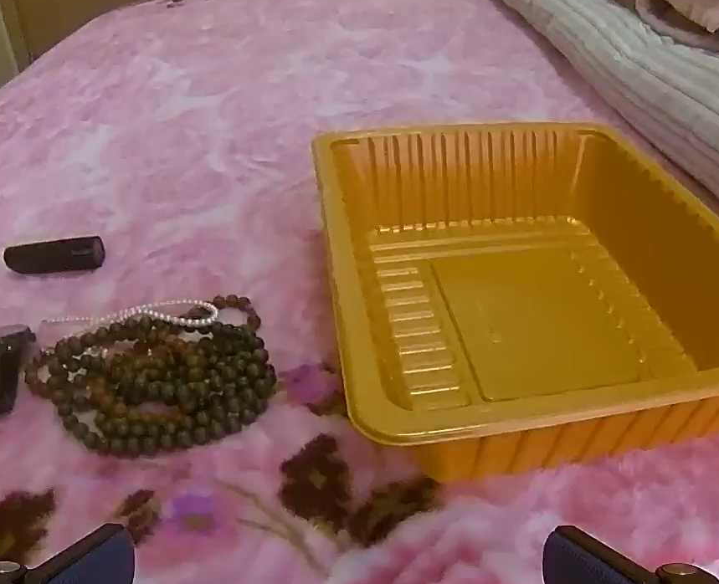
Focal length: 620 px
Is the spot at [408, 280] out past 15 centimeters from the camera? Yes.
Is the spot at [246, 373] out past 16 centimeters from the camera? Yes.
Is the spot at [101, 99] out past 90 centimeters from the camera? No.
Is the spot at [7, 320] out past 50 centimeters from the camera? No.
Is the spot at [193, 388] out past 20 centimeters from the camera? Yes.
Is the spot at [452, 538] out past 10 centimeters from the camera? Yes.
